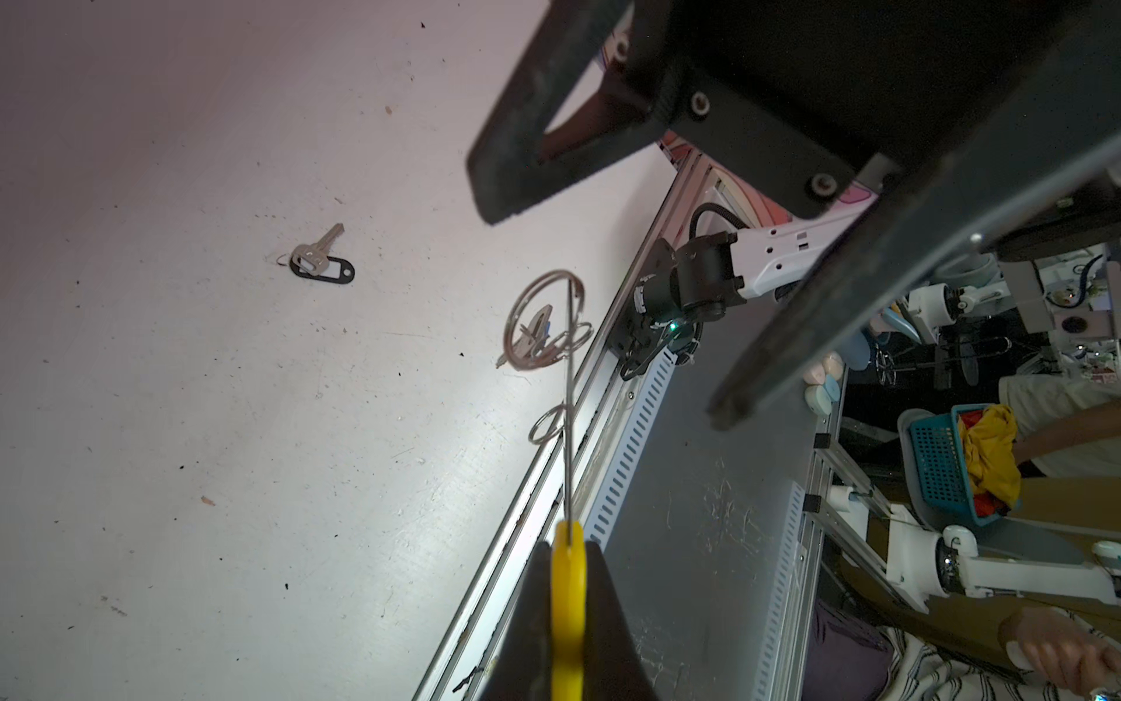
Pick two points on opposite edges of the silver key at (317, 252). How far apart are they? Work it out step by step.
Physical span ~ 4.9 cm
Opposite edges: (302, 268), (342, 227)
Span in the image = sqrt((342 - 302)**2 + (268 - 227)**2) = 57 px
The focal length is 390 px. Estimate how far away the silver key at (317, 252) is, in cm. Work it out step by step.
Depth = focal length * physical span / span in the image = 390 * 4.9 / 57 = 33.5 cm
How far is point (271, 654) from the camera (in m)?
0.288
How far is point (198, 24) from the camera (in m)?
0.325
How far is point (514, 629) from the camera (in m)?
0.068
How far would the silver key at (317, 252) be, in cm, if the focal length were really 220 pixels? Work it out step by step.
Depth = focal length * physical span / span in the image = 220 * 4.9 / 57 = 18.9 cm
